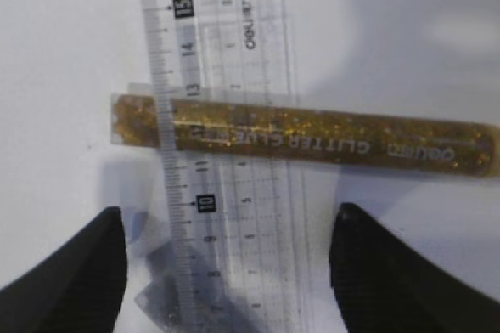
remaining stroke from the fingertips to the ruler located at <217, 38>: 0.8 cm
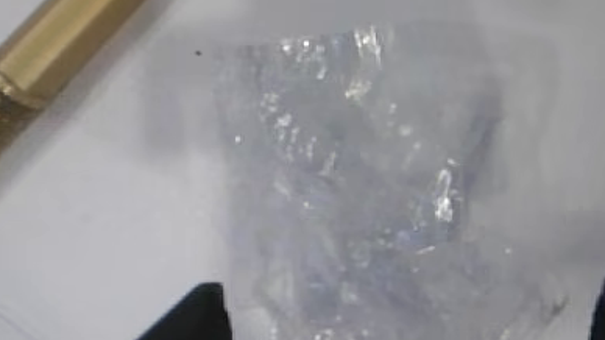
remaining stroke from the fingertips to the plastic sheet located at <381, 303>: 3.1 cm
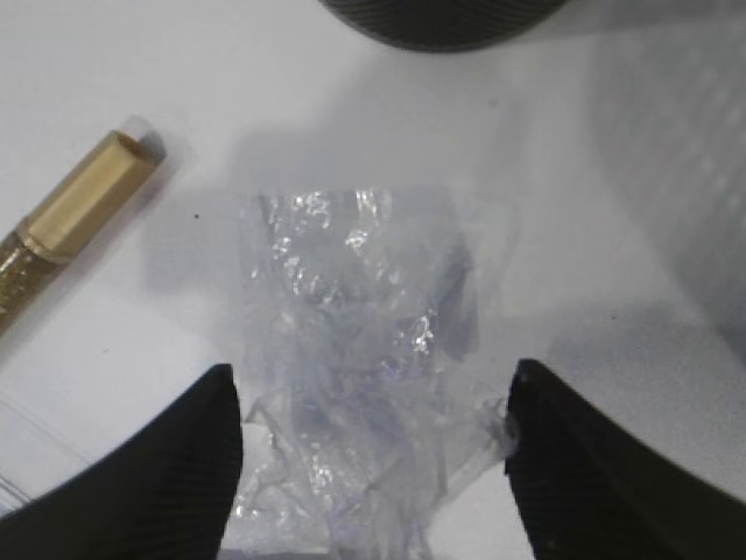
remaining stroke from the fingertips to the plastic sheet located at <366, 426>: 1.3 cm
